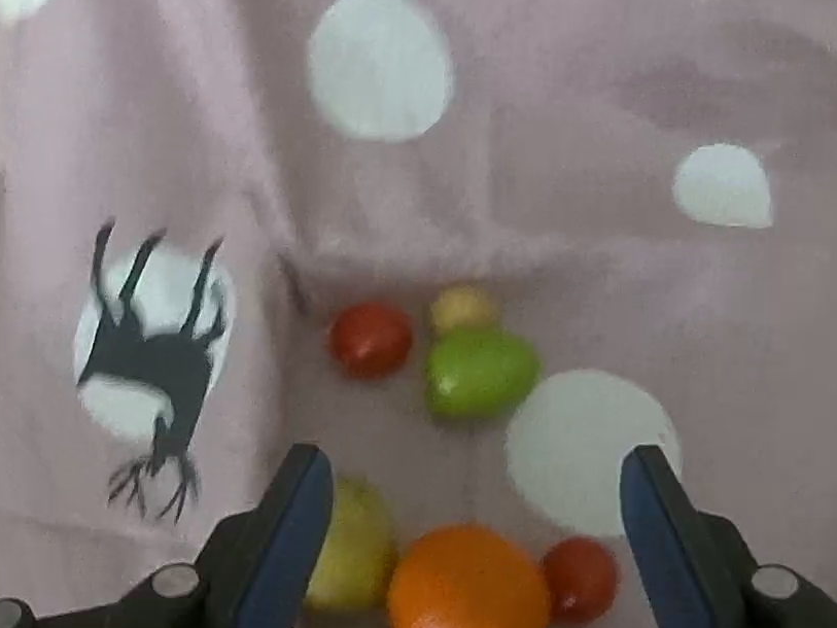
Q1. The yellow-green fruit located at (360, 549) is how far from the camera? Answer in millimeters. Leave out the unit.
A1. 161

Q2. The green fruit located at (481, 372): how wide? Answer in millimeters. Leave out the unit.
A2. 40

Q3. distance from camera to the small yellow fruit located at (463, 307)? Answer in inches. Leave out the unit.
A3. 9.2

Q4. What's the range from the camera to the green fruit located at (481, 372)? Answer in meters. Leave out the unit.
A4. 0.212

